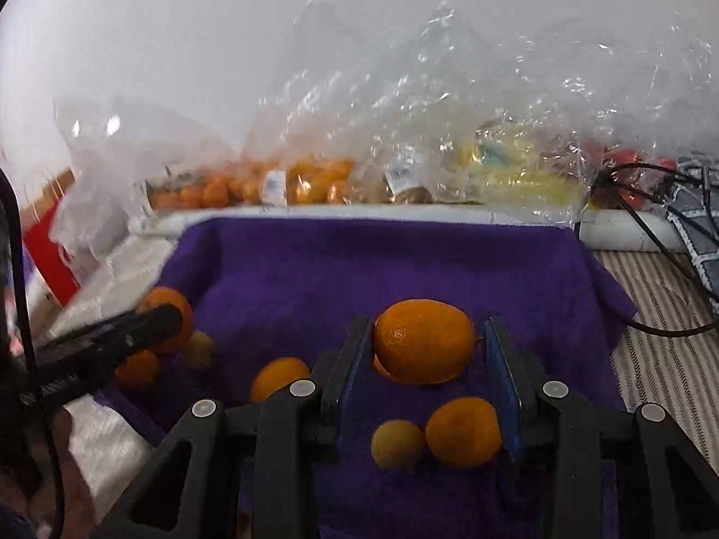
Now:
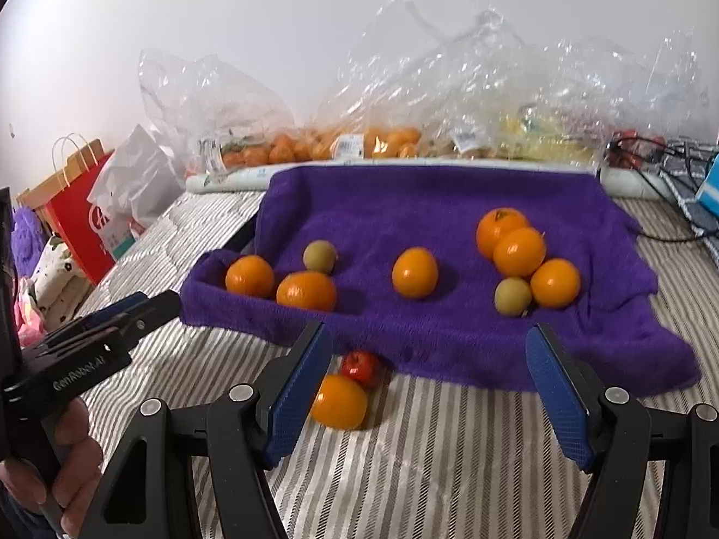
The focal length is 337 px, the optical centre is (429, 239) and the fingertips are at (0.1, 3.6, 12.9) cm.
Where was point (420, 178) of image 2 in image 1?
[335, 235]
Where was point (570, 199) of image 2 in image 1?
[531, 269]
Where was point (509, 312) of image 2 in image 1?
[392, 471]
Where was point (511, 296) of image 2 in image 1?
[398, 445]
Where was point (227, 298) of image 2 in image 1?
[115, 392]
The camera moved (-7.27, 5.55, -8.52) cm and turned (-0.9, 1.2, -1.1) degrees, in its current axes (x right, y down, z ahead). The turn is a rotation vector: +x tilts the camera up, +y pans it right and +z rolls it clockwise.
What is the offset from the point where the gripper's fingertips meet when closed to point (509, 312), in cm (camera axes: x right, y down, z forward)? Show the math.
Match in image 1: (392, 471)
Lens distortion: too large to triangulate
Depth by eye ≈ 21.3 cm
Right of the camera ≈ 5.2 cm
Down from the camera ≈ 4.8 cm
Offset = (right, down, depth) - fingertips = (5.2, 4.8, 21.3) - (0.1, 3.6, 12.9) = (5.1, 1.2, 8.4) cm
If I closed now, would that point be between the fingertips? no
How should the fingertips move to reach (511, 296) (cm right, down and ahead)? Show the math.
Match in image 1: (398, 445)
Lens distortion: too large to triangulate
Depth by eye ≈ 21.1 cm
Right of the camera ≈ 5.3 cm
Down from the camera ≈ 3.7 cm
Offset = (right, down, depth) - fingertips = (5.3, 3.7, 21.1) - (0.1, 3.6, 12.9) = (5.2, 0.1, 8.2) cm
If I closed now, would that point be between the fingertips? no
